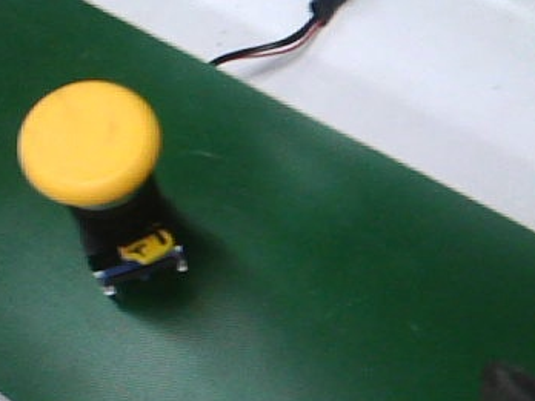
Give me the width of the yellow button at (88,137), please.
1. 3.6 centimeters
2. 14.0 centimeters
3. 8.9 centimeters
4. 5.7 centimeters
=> 1
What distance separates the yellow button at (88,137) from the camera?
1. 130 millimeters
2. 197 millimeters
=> 2
